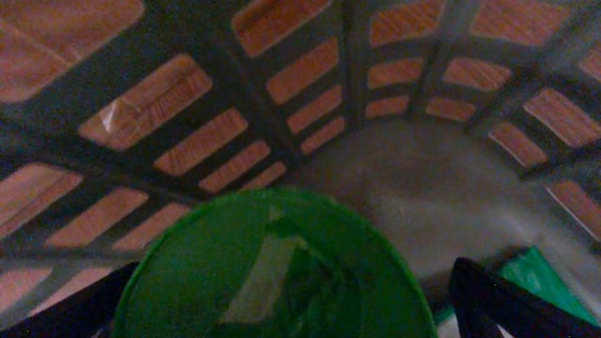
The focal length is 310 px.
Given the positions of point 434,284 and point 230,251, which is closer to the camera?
point 230,251

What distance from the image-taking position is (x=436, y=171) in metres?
0.15

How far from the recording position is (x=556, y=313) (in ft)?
0.21

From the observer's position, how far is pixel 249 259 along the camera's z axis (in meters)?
0.08

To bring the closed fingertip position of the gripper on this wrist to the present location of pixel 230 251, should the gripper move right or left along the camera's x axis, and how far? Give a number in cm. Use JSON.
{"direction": "left", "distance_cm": 1.7}

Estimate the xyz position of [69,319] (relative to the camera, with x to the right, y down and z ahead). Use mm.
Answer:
(-51, 33, 66)

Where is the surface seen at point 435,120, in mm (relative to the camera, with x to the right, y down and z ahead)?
(68, -25, 155)

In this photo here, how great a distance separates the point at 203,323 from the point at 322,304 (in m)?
0.03

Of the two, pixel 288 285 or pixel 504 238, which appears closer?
pixel 288 285

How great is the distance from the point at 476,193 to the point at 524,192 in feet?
0.06

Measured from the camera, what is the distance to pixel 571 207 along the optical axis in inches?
4.69

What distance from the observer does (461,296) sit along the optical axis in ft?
0.29

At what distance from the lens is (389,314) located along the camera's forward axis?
0.07m

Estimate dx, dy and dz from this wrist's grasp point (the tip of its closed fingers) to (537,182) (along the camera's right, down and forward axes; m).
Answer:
(0.103, -0.028, 0.035)

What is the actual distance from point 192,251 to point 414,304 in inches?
2.24

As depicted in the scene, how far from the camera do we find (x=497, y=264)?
0.450ft

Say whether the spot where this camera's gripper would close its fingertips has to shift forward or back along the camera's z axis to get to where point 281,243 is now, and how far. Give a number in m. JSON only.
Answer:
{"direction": "back", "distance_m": 0.018}

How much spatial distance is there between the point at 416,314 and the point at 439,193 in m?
0.08

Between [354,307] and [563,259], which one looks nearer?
[354,307]

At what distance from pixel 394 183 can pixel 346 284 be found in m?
0.09

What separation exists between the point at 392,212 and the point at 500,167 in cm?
5.4

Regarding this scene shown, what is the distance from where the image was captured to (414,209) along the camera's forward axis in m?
0.15

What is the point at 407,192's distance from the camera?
5.82 inches

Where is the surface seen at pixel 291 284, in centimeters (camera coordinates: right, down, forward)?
(-0.3, 2.9, 7.6)

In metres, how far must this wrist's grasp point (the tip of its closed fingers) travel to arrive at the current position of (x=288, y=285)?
0.02
